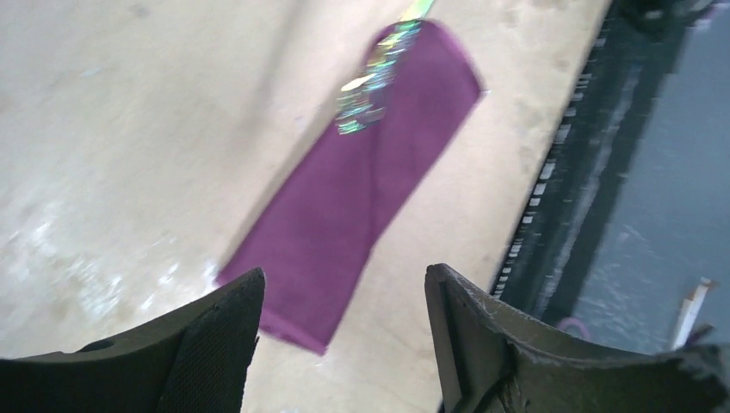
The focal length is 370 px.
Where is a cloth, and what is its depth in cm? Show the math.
Location: (348, 187)
Edge pixels: (262, 329), (443, 29)
Apparent span = √((443 - 262)² + (329 - 29)²) = 350 px
Real span ≈ 26.2 cm
Depth = focal length × real span / apparent span = 370 × 26.2 / 350 = 27.7 cm
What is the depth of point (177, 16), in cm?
25.6
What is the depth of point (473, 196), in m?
0.362
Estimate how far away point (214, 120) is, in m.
0.270
